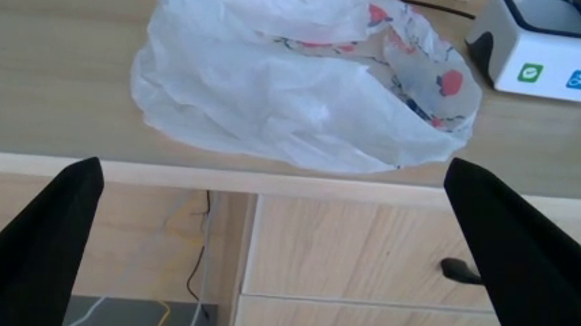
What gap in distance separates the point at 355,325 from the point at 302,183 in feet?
0.708

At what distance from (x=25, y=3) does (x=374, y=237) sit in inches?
17.62

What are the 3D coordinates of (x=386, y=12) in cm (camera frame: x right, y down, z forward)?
(9.6, -15.0, 47.0)

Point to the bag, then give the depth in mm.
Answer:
(286,65), 244 mm

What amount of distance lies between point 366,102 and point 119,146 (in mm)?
175

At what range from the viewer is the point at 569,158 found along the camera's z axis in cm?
39.7

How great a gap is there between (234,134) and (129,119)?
87 mm

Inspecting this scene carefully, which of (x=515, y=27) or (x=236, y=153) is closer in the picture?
(x=236, y=153)

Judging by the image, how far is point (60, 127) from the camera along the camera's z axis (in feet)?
1.060

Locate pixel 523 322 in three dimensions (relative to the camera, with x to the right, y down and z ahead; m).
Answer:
(0.050, 0.035, 0.099)

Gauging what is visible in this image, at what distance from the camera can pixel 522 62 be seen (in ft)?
1.482

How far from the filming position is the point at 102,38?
441 millimetres

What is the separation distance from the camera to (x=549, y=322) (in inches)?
3.59

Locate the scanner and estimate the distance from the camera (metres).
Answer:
[550,39], 0.446 metres

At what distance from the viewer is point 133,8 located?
50.4cm

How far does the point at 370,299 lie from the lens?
43.0cm

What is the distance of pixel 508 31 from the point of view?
45.9cm

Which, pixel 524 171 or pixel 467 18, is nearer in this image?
pixel 524 171

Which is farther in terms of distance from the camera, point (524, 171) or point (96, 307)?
point (96, 307)
